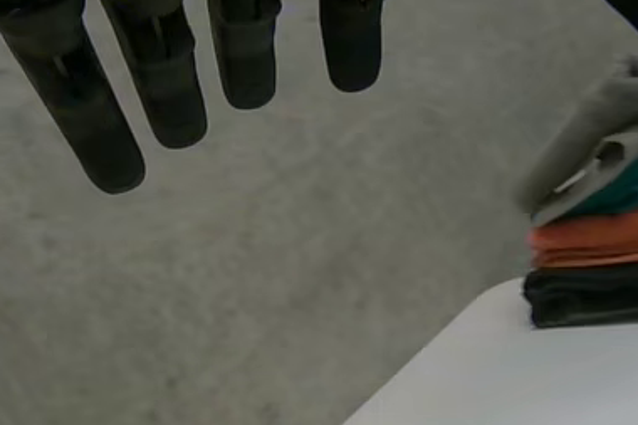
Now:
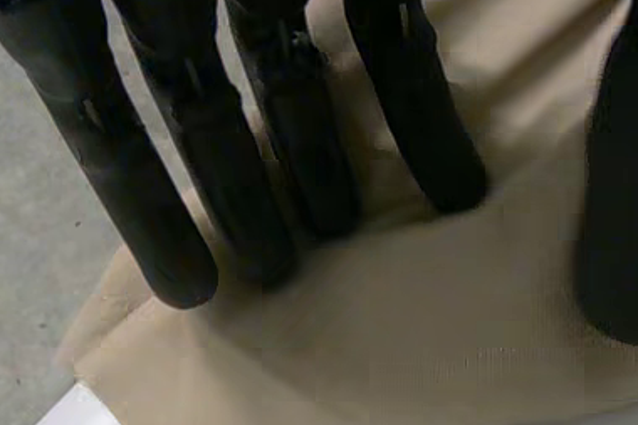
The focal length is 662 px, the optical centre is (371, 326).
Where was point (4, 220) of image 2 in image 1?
out of view
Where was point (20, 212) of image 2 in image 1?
out of view
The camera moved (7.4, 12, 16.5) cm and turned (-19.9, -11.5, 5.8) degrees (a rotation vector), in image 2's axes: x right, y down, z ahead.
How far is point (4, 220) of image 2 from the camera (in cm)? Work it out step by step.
Match in image 1: out of view, so can't triangulate
Estimated depth ≈ 50.3 cm
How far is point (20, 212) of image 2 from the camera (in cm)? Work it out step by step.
Match in image 1: out of view, so can't triangulate
Estimated depth ≈ 50.7 cm
